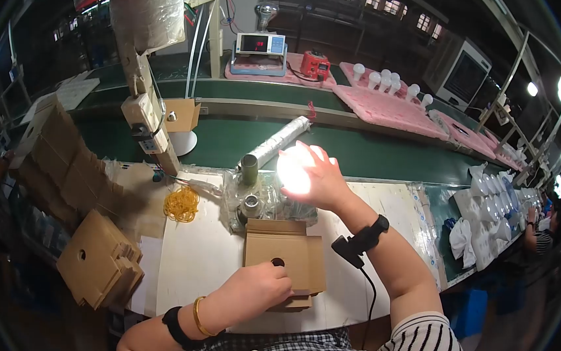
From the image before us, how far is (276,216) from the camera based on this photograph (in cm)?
46.8

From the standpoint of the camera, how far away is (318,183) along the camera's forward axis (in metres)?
0.351

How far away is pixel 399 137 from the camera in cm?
77.4

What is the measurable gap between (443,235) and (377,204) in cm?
31.0

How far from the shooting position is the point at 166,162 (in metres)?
0.439

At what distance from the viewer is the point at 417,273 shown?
235 mm

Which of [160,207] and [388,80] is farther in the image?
[388,80]

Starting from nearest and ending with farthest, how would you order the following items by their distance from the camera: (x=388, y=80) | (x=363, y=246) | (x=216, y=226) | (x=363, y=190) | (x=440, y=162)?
(x=363, y=246)
(x=216, y=226)
(x=363, y=190)
(x=440, y=162)
(x=388, y=80)

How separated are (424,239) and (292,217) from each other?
44.1 cm

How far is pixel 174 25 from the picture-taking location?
0.194 m

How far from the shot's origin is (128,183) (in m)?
0.465

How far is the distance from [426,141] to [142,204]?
1151 millimetres

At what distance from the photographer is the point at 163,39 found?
19.6 centimetres

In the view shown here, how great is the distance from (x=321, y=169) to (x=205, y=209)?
0.296m

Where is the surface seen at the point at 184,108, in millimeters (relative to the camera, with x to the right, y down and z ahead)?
(-292, -201, 538)

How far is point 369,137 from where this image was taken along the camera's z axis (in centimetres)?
76.3

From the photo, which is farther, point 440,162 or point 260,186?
point 440,162

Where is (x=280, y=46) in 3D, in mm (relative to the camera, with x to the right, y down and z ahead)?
(2, -563, 750)

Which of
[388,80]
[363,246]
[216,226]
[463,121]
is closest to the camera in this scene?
[363,246]

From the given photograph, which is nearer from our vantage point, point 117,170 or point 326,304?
point 326,304

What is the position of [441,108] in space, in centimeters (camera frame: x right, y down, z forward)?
(142.9, -58.2, 127.8)

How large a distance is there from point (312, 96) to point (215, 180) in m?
0.640

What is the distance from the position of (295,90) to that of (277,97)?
0.096 m
